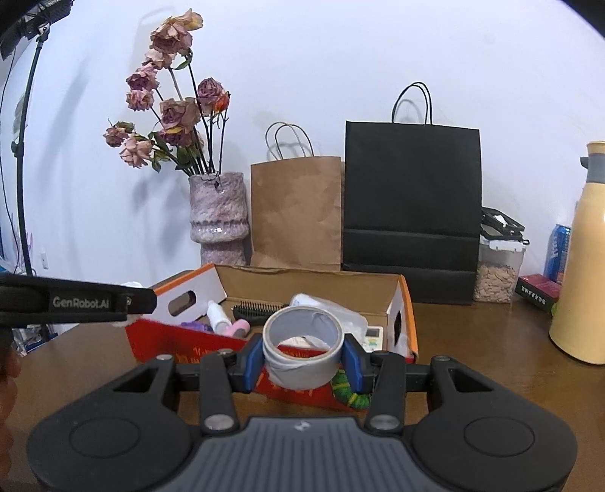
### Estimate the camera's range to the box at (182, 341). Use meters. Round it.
0.26m.

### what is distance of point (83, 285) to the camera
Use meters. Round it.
0.09m.

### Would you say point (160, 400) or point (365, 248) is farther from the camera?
Point (365, 248).

